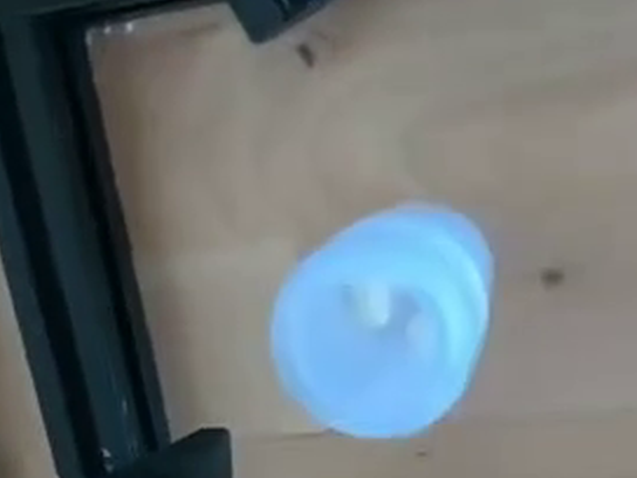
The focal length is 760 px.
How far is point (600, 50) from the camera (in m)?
0.155
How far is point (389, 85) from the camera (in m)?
0.164
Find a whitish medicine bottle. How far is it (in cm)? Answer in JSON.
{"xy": [380, 352], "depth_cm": 11.6}
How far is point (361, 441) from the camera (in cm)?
18.6
